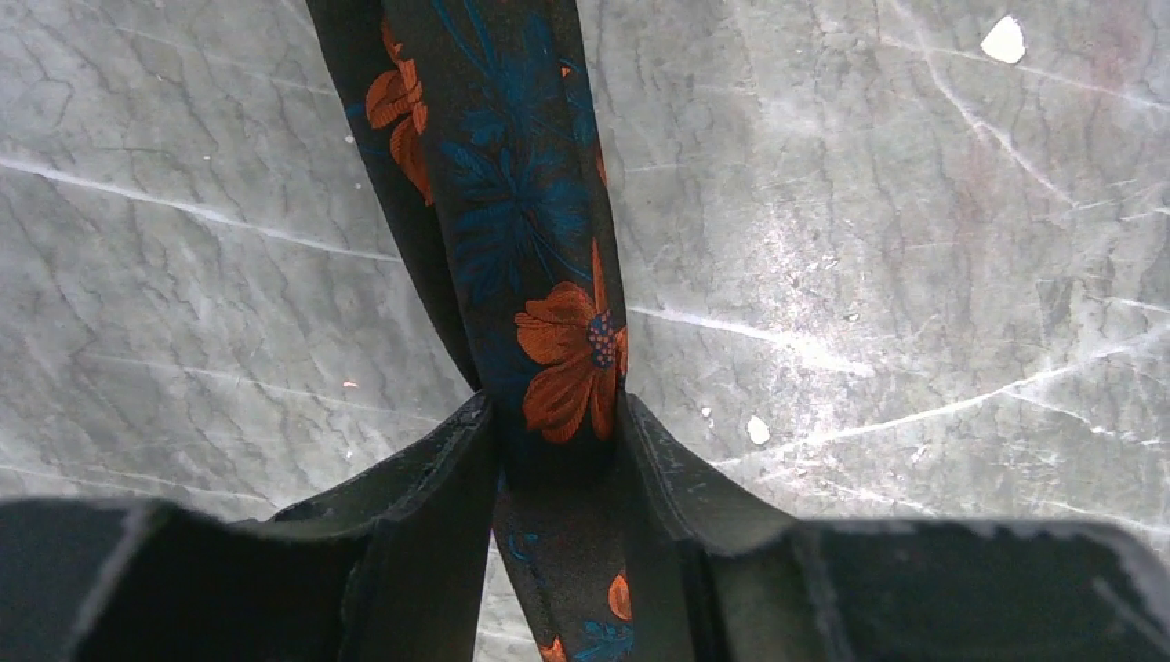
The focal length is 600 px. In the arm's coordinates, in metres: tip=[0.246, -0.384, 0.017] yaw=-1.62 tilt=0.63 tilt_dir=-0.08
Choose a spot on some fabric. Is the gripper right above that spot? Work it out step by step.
Fabric: pixel (461, 76)
Where the gripper would land: (559, 404)
Error right in the image ≈ -0.018 m
Error up in the image ≈ 0.074 m
Image right, in the arm's axes = (cos(yaw), sin(yaw)) = (cos(-1.62), sin(-1.62)) = (-0.049, -0.999)
Image up, in the arm's axes = (-sin(yaw), cos(yaw)) = (0.999, -0.049)
Move = error right · image right + error up · image up = -0.018 · (-0.049, -0.999) + 0.074 · (0.999, -0.049) = (0.075, 0.014) m
New position = tip + move = (0.246, -0.384) + (0.075, 0.014) = (0.321, -0.370) m
Length of the move = √(0.075² + 0.014²) = 0.076 m
Lined up (within 0.02 m)? 0.076 ≥ 0.02, so no
